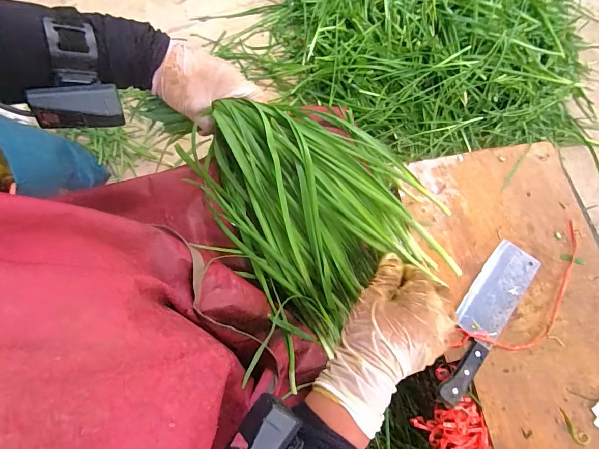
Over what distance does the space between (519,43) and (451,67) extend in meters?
0.19

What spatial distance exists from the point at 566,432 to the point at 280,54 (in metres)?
1.08

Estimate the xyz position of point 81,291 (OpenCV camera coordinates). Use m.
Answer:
(-0.119, 0.037, 0.199)

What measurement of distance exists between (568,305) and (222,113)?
0.58 metres

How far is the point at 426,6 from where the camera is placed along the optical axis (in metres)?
0.91

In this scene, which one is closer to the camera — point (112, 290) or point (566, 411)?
point (112, 290)

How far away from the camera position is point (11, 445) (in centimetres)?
15.2

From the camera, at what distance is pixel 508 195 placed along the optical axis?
594mm

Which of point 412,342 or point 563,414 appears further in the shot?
point 563,414

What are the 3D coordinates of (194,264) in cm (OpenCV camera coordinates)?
(-9.1, 3.6, 31.5)

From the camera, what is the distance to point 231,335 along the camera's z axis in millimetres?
353

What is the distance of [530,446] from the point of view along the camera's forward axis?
1.516 ft

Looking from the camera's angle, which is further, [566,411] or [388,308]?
[566,411]

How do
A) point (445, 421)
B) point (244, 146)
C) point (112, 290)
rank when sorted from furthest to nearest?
point (445, 421)
point (244, 146)
point (112, 290)

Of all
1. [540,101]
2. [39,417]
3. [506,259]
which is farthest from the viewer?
[540,101]

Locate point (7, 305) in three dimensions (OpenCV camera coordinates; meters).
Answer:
(-0.136, 0.039, 0.172)

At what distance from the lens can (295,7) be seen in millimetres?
1082

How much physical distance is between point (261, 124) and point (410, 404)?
2.014 ft

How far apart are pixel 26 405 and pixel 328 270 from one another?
253 mm

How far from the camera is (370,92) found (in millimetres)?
924

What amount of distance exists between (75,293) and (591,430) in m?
0.66

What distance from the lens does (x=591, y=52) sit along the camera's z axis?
105.0 cm

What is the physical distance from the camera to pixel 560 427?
47.2 cm
